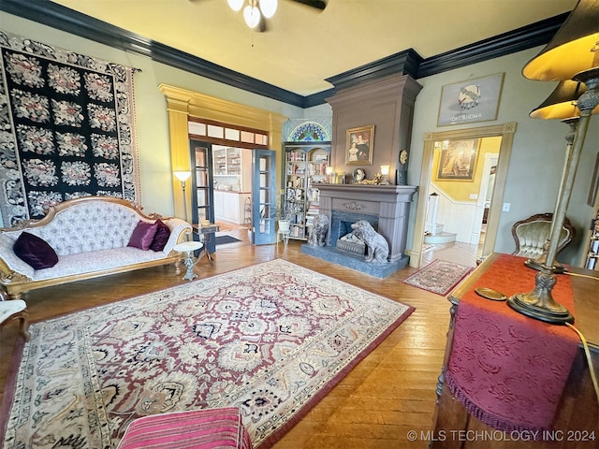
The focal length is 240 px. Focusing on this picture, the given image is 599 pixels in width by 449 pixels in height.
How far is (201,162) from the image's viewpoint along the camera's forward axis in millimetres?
4469

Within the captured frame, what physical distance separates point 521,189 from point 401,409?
3.13 m

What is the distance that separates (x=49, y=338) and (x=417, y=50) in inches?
212

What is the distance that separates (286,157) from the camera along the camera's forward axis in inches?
220

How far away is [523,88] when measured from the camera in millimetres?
2945

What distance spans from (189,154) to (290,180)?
7.62 ft

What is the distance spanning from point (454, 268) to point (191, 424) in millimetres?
4383

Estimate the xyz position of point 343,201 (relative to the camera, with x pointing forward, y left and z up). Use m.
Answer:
(4.38, -0.80, 0.42)

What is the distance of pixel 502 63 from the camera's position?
3.08m

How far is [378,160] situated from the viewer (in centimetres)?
403

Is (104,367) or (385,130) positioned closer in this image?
(104,367)

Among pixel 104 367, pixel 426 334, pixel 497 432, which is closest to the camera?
pixel 497 432

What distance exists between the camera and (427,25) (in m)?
2.85

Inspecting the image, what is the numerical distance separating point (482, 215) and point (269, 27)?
598 cm

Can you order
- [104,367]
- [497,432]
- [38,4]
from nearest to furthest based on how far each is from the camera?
[497,432]
[104,367]
[38,4]

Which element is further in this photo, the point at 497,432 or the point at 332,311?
the point at 332,311

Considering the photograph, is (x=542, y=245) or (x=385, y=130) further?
(x=385, y=130)

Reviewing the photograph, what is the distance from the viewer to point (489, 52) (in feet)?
10.3

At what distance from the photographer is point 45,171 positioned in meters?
3.01

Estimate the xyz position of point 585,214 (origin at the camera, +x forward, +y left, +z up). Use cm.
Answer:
(256, -308, 11)

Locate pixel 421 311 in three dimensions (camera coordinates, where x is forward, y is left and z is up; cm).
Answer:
(274, -141, -100)

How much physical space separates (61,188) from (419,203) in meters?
5.20

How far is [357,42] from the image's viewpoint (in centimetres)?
324
